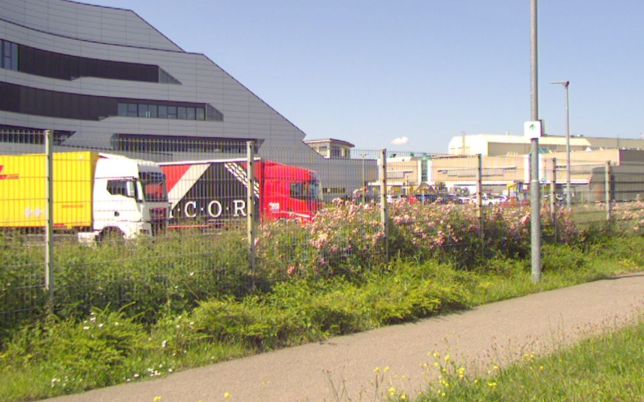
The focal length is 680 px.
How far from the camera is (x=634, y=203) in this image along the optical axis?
17.9 metres

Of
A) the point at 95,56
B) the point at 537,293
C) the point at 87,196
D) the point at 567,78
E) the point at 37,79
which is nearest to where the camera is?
the point at 537,293

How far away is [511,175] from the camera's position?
1231 centimetres

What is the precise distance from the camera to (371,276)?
9.02 metres

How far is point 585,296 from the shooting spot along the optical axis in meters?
9.61

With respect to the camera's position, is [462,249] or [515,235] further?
[515,235]

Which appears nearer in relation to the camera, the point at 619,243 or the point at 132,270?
the point at 132,270

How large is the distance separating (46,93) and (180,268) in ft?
223

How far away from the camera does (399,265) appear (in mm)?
9136

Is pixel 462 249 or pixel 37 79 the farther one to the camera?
pixel 37 79

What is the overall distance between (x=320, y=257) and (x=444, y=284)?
164cm

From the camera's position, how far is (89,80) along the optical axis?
239 feet

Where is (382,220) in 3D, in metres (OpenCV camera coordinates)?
(0.85, 0.27, 9.90)

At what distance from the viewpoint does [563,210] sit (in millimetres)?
13873

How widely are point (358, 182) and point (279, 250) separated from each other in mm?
1540

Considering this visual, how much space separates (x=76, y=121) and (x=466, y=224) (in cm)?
6744

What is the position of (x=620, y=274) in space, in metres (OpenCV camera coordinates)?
(4.92, 1.16, 11.93)

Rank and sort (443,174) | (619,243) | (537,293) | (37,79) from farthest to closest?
(37,79)
(619,243)
(443,174)
(537,293)

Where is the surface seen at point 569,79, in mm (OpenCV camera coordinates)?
(8213, -3947, 23500)

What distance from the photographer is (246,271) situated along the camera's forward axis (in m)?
7.89

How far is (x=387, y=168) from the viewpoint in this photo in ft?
32.5

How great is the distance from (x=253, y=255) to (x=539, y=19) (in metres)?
5.90

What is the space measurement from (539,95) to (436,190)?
2184mm
